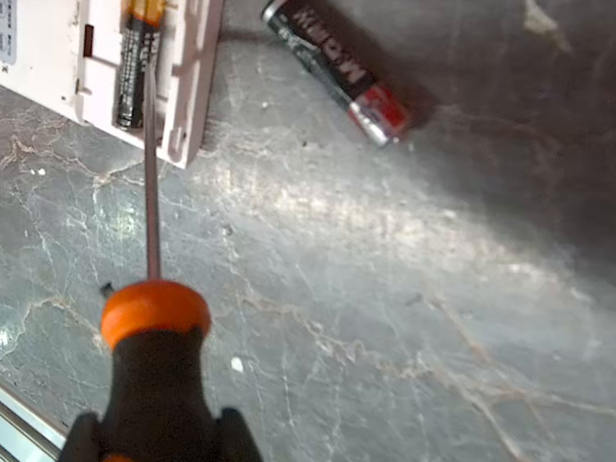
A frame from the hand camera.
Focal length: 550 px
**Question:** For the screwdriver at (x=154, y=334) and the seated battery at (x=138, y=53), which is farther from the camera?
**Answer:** seated battery

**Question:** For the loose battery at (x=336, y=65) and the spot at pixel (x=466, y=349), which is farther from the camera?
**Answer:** spot at pixel (x=466, y=349)

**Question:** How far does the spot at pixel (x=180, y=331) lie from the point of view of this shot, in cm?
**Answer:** 9.5

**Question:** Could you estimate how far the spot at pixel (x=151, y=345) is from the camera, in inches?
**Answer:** 3.6

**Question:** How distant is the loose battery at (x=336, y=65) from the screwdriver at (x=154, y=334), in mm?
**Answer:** 72

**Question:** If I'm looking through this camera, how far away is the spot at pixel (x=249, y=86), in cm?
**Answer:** 15.3

